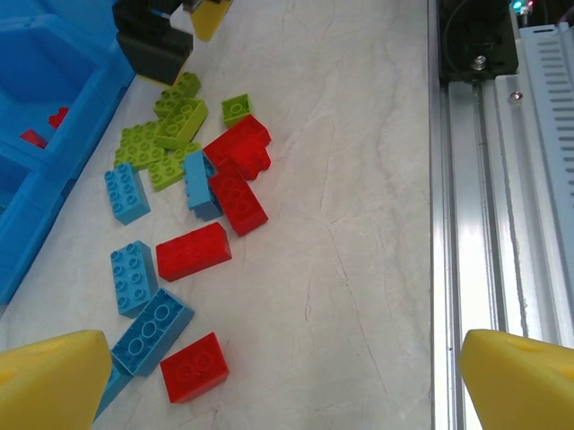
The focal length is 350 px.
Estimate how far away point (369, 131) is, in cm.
35.2
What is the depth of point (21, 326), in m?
0.340
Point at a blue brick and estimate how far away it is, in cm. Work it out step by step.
Location: (142, 347)
Opposite edges: (133, 321), (168, 347)
Size in pixels = √((168 - 133)² + (347 - 321)²) = 44 px
Actual size ≈ 3.7 cm
Distance from the camera = focal length × actual size / size in pixels = 350 × 3.7 / 44 = 29.4 cm
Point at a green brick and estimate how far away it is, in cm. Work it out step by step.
Location: (238, 107)
Opposite edges: (223, 115), (251, 106)
Size in pixels = √((251 - 223)² + (115 - 106)²) = 29 px
Actual size ≈ 3.2 cm
Distance from the camera = focal length × actual size / size in pixels = 350 × 3.2 / 29 = 38.6 cm
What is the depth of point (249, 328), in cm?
28.7
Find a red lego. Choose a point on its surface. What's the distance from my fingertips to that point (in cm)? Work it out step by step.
Where the fingertips would meet: at (284, 349), depth ≈ 9.3 cm
Red lego: at (194, 369), depth ≈ 26.0 cm
Ahead = object depth - fingertip depth = 26.0 - 9.3 = 16.7 cm
Right of the fingertips ≈ -6.6 cm
Down from the fingertips ≈ 7.9 cm
Distance = √(ahead² + right² + down²) = √(16.7² + (-6.6)² + 7.9²) = 19.6 cm
